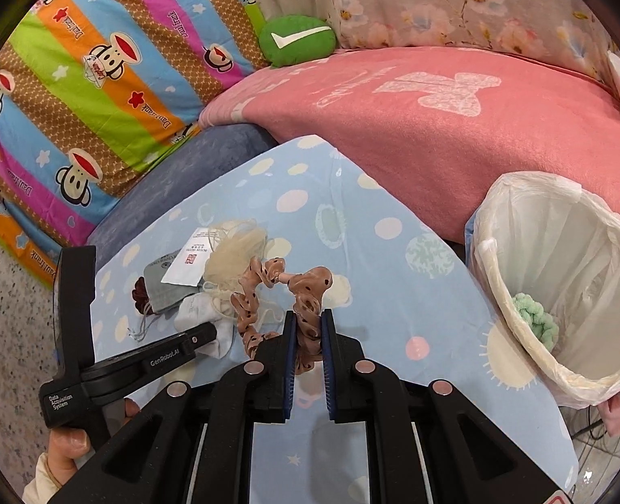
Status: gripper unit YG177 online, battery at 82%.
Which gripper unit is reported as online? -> YG177
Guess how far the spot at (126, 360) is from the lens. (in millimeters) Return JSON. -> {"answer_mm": 106}
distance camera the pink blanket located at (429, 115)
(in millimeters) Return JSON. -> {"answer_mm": 301}
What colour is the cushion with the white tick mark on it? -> The cushion with the tick mark is green.
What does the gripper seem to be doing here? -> Picking up a scrunchie
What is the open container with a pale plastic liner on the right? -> A trash bin
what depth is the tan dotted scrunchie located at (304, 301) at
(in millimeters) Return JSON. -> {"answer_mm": 118}
